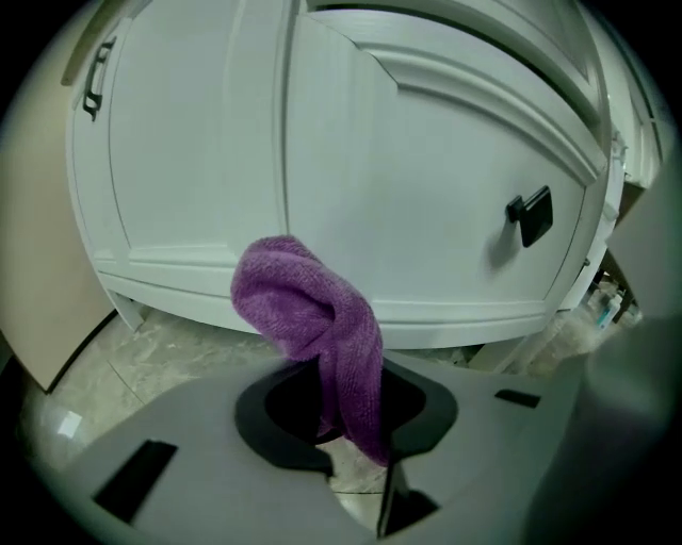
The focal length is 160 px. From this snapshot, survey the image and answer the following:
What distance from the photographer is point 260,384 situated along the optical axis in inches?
2.25

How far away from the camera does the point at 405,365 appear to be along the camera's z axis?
0.074 m

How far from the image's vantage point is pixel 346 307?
3.24 inches

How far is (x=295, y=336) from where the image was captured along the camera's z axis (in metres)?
0.087

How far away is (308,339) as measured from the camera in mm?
89

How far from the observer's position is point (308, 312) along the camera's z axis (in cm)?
9.0

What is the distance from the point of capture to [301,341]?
8.7 centimetres

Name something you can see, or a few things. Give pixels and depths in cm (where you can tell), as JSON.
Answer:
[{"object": "sink cabinet", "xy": [426, 180]}, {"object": "purple cloth", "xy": [319, 318], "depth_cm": 9.0}]

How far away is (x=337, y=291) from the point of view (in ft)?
0.277
